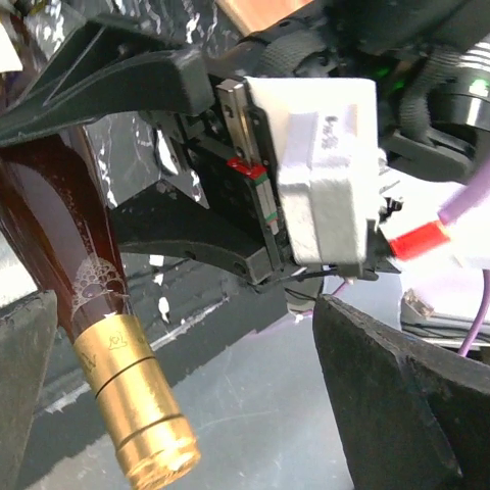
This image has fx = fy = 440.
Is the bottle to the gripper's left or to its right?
Left
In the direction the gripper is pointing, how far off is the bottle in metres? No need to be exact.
0.08 metres
